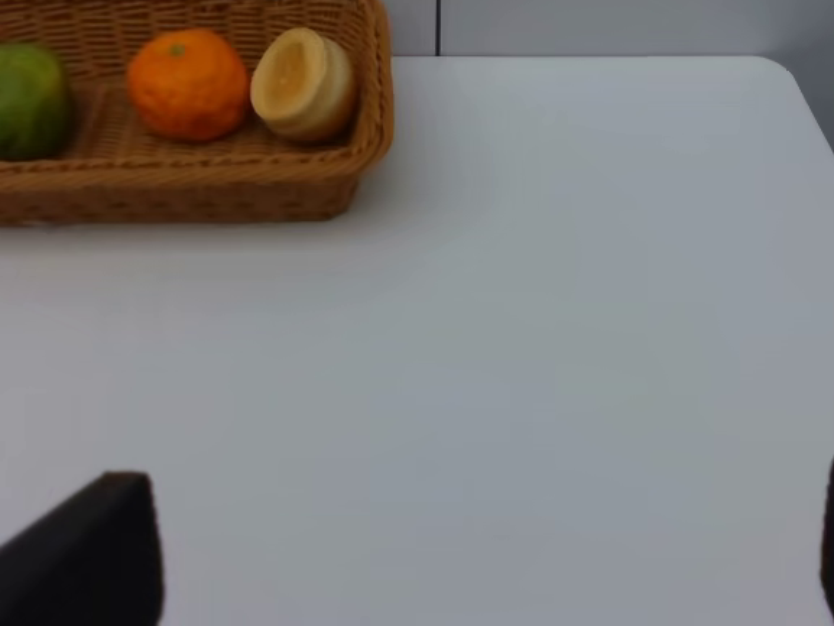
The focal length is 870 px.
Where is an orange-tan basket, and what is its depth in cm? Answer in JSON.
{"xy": [190, 190], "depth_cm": 51.1}
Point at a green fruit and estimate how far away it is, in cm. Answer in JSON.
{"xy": [29, 100], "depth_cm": 52.7}
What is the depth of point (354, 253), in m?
0.54
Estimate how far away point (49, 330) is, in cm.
48.8
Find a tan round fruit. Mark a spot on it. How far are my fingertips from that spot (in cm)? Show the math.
Where the fingertips would meet: at (494, 508), depth ≈ 12.0 cm
Tan round fruit: at (304, 81), depth ≈ 54.8 cm
Ahead = object depth - fingertip depth = 54.8 - 12.0 = 42.8 cm
Right of the fingertips ≈ -10.3 cm
Down from the fingertips ≈ -15.8 cm
Total distance = sqrt(ahead^2 + right^2 + down^2) = sqrt(42.8^2 + (-10.3)^2 + (-15.8)^2) = 46.8 cm
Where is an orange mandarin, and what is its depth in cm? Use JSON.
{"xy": [190, 81], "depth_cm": 54.7}
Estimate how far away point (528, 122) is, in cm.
63.6
